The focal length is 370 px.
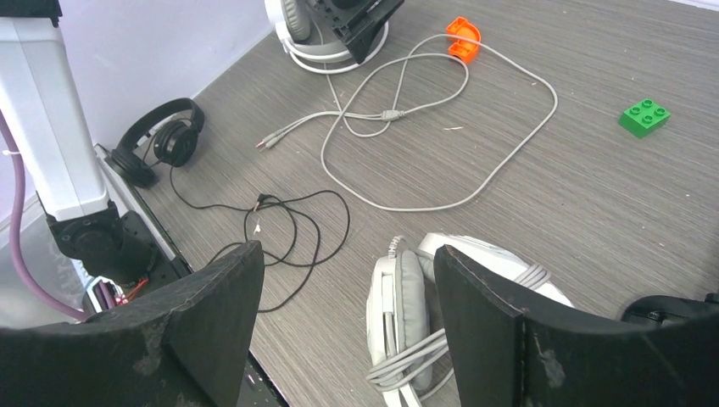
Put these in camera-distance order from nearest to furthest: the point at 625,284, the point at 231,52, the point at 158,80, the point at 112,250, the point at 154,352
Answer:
the point at 154,352, the point at 625,284, the point at 112,250, the point at 158,80, the point at 231,52

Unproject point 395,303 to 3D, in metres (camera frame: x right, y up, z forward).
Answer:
(0.033, -0.077, 0.296)

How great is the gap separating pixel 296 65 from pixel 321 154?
21.4 centimetres

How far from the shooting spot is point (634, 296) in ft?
1.121

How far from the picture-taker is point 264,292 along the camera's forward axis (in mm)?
446

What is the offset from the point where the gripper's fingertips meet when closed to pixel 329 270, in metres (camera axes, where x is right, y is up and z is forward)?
(-0.027, -0.056, 0.288)

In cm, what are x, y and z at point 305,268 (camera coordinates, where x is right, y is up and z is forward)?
(-6.0, -7.3, 44.7)

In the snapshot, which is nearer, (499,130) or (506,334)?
(506,334)

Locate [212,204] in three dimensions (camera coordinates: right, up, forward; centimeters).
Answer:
(-20.8, 0.5, 53.4)

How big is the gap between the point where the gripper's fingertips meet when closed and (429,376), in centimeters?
20.9

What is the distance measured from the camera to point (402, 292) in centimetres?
29.8

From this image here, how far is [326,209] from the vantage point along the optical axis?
0.479 m

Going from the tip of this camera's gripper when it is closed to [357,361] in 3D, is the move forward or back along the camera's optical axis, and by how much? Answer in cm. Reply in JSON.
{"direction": "forward", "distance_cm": 23.1}

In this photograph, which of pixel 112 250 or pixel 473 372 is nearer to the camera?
pixel 473 372

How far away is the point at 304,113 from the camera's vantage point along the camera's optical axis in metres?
0.573

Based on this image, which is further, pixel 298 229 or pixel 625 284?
pixel 298 229

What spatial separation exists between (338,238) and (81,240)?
0.921ft

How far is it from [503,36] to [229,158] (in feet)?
1.483

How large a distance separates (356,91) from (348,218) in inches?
8.97

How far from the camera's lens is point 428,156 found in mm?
475

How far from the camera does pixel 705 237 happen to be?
13.75 inches

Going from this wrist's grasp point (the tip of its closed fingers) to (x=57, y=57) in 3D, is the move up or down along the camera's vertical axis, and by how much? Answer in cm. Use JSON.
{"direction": "up", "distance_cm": 14.5}

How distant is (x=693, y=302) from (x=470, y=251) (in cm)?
19.0

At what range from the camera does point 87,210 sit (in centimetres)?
38.7

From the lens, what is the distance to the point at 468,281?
0.106m

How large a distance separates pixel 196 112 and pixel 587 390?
2.141 feet

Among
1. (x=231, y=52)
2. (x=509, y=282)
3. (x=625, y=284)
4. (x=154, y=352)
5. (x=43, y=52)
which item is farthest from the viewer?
(x=231, y=52)
